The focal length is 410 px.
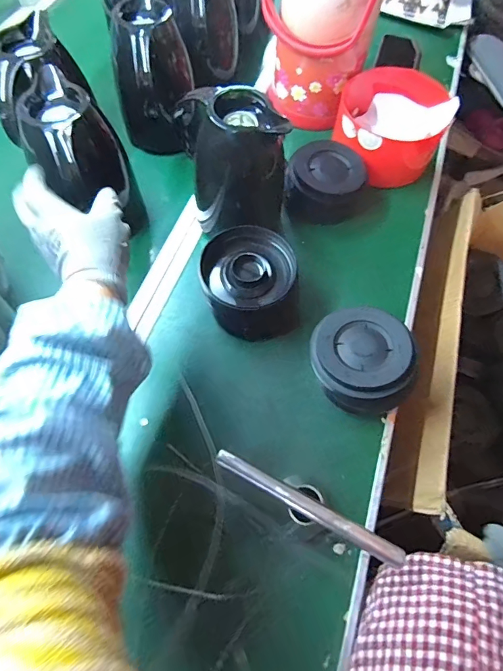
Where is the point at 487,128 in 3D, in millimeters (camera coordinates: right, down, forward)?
(626, -548, 1033)

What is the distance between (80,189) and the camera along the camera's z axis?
1.506 feet

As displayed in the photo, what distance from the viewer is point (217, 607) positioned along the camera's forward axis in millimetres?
456

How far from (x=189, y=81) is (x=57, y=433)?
1.864 ft

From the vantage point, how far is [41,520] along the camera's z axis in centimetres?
26.3

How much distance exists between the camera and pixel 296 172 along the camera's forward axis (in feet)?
1.958

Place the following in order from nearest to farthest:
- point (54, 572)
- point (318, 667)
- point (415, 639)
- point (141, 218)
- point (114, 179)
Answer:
point (54, 572), point (415, 639), point (318, 667), point (114, 179), point (141, 218)

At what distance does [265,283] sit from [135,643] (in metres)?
0.391

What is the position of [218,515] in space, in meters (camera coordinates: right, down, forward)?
(-0.037, 0.201, 0.491)

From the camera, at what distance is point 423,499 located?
53.6 cm

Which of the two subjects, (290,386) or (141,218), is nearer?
(290,386)

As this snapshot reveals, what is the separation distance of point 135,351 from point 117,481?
0.330 feet

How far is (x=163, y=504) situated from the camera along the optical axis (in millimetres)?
487

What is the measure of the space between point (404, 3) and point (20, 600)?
120.5 cm

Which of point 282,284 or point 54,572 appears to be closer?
point 54,572

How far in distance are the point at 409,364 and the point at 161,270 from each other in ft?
1.174

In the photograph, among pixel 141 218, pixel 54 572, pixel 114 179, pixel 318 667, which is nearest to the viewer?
pixel 54 572

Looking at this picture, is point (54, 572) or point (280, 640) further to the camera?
point (280, 640)

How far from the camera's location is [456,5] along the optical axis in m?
0.879

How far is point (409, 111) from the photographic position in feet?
2.214

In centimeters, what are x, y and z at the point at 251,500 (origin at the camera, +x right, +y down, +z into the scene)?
(0.1, 18.6, 49.4)

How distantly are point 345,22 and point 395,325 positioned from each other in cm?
43.0

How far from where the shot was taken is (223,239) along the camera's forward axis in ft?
1.711
